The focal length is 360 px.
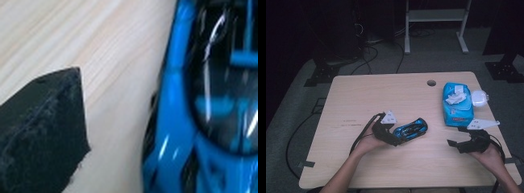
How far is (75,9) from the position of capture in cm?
19.4

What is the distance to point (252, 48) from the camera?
130 millimetres

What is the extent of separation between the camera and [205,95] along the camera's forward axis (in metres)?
0.131

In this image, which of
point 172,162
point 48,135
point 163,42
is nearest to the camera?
point 48,135

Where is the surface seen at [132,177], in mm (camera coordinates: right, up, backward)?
(2, -32, -149)

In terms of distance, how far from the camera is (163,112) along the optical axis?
13.3 cm

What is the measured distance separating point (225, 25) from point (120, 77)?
56 millimetres

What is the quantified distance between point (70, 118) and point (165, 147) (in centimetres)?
4.8

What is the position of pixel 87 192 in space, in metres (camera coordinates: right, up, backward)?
(-0.015, -0.037, -0.151)

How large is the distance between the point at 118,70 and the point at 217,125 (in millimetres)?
62

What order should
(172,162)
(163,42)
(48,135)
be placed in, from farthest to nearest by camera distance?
(163,42)
(172,162)
(48,135)

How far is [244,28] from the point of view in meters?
0.134

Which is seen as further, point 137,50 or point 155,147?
point 137,50

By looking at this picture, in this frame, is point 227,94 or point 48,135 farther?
point 227,94

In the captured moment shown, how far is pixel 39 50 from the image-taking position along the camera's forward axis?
0.186 m

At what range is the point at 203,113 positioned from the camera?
0.129 metres

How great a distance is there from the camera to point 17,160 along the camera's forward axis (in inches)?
2.86

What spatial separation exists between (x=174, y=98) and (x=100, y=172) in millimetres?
44

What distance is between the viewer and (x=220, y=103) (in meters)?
0.128

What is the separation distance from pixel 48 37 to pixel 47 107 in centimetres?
11.4

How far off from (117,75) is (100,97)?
0.041 feet

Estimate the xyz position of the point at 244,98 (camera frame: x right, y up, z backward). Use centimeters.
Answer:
(4.2, -0.1, -12.7)
